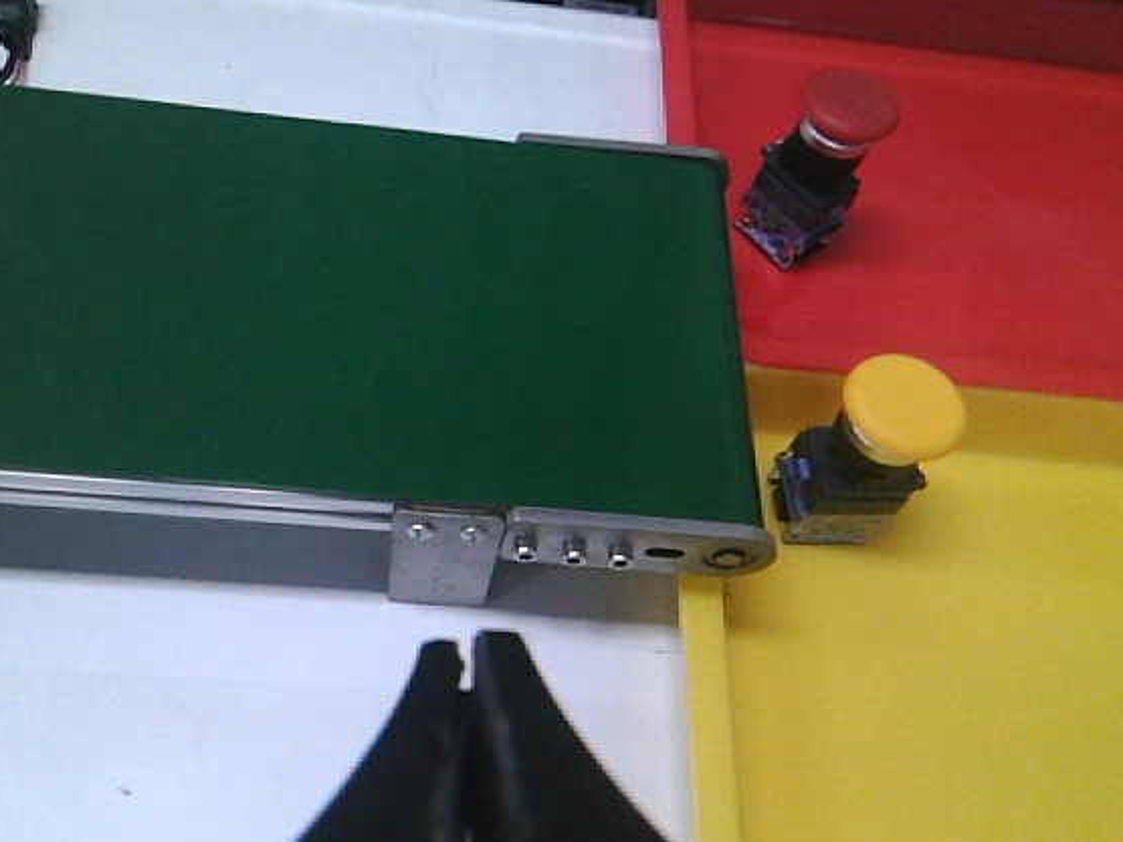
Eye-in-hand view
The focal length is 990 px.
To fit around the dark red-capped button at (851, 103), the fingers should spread 3.4 centimeters.
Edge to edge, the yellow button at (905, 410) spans 3.6 centimeters.
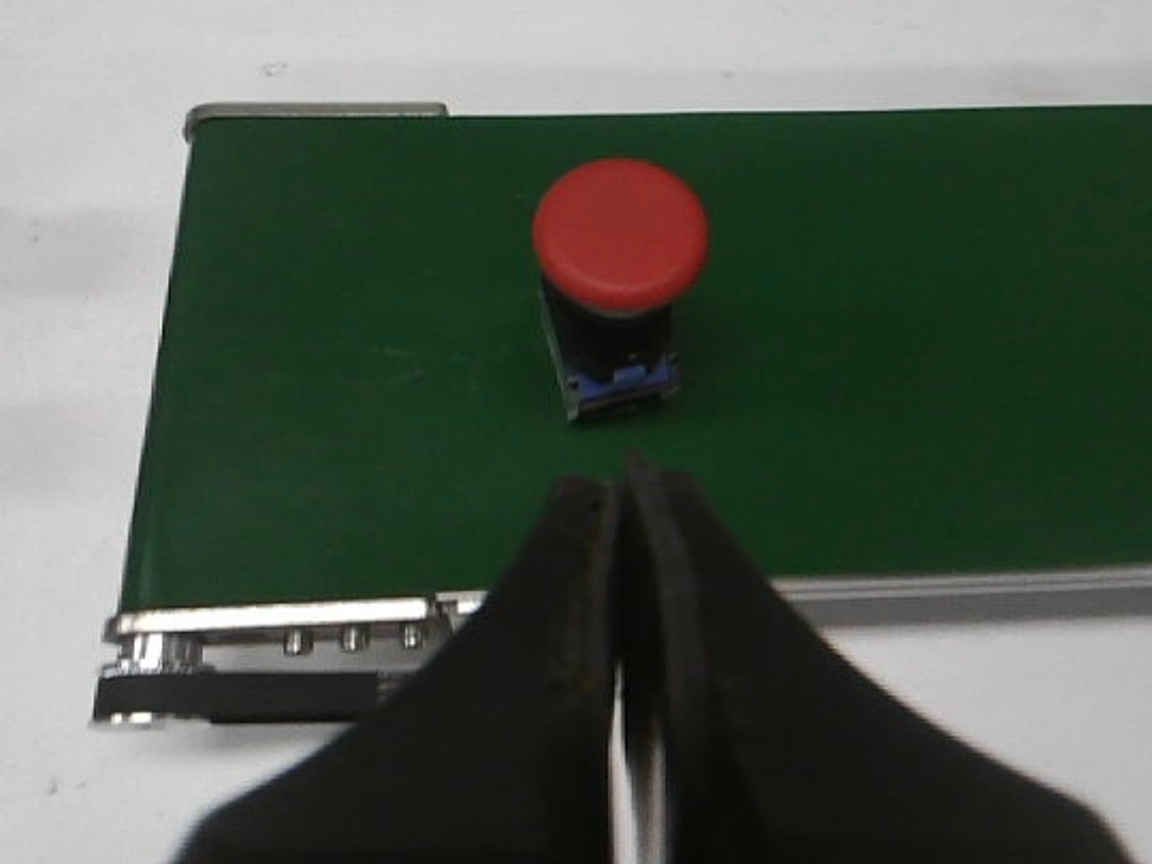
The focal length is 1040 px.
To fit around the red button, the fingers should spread 3.8 centimeters.
